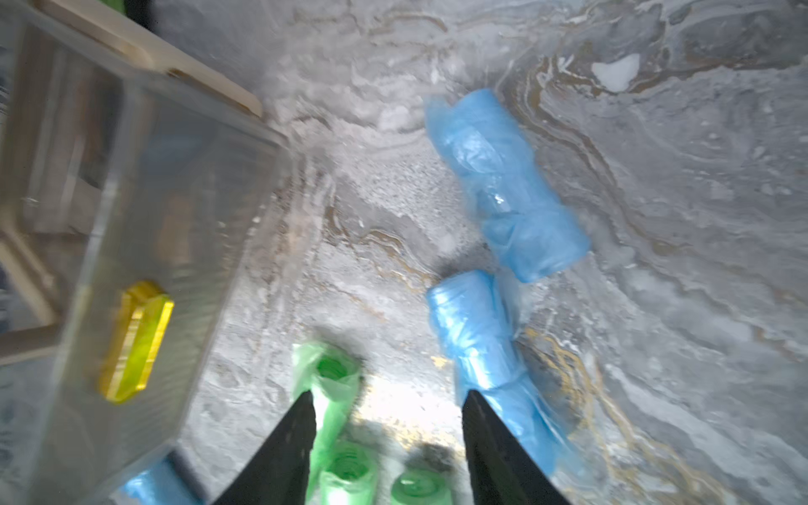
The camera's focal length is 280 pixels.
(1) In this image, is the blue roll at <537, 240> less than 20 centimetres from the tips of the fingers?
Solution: Yes
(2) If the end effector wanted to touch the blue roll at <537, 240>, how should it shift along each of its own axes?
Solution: Right: 7.1 centimetres, up: 2.9 centimetres and forward: 6.3 centimetres
